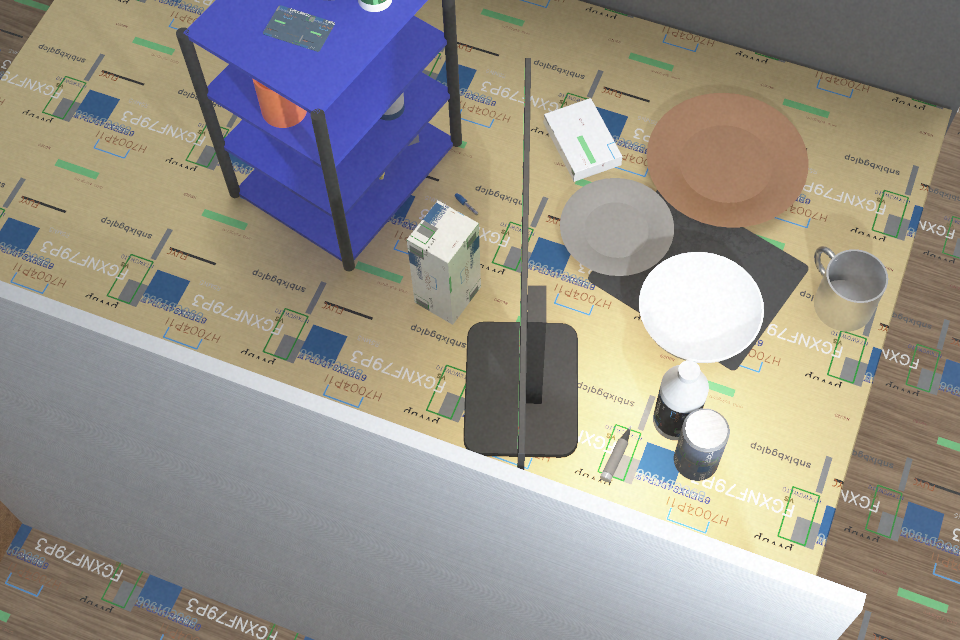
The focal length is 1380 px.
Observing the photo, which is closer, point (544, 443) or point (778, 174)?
point (544, 443)

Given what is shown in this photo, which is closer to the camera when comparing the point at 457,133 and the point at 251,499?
the point at 251,499

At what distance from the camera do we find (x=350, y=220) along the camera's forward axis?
87.10 inches

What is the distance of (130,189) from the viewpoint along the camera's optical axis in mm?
2257

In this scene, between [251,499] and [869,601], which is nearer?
[251,499]

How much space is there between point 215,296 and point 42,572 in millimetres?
1088

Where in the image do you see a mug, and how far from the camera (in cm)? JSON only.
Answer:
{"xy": [851, 284], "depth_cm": 214.9}

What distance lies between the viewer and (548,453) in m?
2.023

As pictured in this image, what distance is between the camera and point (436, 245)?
1972 millimetres

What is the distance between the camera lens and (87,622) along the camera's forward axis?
2879 millimetres

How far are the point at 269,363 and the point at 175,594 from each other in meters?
0.998

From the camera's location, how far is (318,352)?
2.116m

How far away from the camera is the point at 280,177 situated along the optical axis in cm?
209.3

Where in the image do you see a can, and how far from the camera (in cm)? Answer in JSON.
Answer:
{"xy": [701, 444], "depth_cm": 190.6}

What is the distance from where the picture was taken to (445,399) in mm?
2076

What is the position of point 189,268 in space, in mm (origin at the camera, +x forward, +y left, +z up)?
(2187, 462, 82)

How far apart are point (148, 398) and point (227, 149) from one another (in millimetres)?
475

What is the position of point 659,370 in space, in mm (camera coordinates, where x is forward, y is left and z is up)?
(2092, -273, -77)

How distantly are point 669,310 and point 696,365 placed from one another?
0.793 feet
